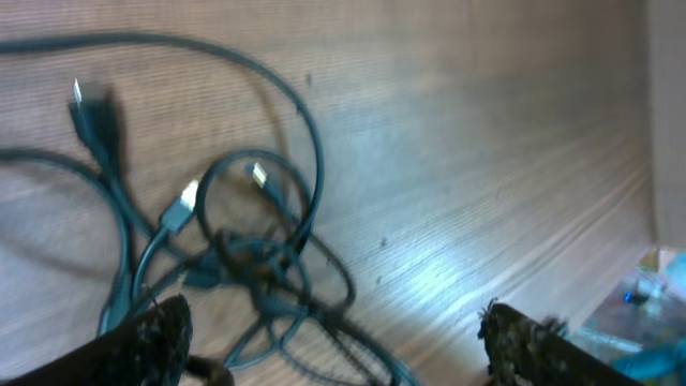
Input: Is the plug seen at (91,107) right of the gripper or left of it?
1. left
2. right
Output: 1. left
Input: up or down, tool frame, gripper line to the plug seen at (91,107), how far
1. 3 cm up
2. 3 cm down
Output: 1. 3 cm up
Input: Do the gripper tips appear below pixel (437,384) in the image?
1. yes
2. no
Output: 2. no
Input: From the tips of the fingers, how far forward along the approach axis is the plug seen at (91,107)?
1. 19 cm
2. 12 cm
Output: 2. 12 cm
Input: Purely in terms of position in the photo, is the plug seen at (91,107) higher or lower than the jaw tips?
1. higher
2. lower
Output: 1. higher
